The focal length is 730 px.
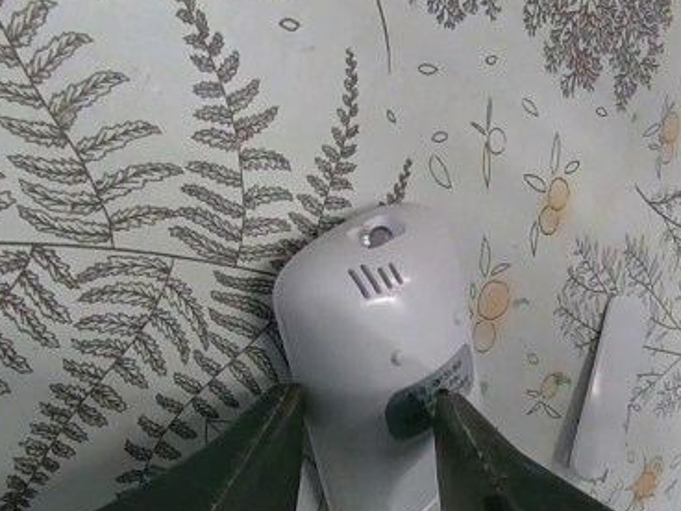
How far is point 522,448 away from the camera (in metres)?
0.212

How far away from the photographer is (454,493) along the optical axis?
0.095 m

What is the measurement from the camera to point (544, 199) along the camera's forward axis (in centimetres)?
19.8

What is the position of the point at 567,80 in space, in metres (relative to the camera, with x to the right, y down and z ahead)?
(0.061, -0.047, 0.196)

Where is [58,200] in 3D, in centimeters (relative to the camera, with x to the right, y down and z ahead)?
(-4.5, -0.9, 12.0)

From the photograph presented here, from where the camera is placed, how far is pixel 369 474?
15.0 centimetres

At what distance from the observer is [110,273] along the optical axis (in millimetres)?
127

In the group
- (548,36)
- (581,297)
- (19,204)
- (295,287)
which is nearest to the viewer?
(19,204)

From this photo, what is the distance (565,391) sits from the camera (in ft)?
0.728

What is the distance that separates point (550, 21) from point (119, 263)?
0.412 ft

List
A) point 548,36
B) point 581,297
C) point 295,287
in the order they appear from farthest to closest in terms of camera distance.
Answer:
point 581,297
point 548,36
point 295,287

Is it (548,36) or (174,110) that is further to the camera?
(548,36)

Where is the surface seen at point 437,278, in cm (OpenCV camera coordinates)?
(2.0, 0.5, 14.7)

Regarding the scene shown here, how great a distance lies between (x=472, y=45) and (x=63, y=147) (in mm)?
97

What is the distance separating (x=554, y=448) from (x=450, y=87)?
0.121 meters

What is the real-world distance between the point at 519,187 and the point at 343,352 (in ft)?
0.258

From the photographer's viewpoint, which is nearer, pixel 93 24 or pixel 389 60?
pixel 93 24

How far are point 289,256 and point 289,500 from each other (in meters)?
0.051

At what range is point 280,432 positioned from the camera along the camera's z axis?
115 millimetres

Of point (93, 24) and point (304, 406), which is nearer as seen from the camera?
point (93, 24)

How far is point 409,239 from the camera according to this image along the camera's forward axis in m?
0.146

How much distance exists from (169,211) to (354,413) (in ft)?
0.174

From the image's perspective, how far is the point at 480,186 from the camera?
182 mm
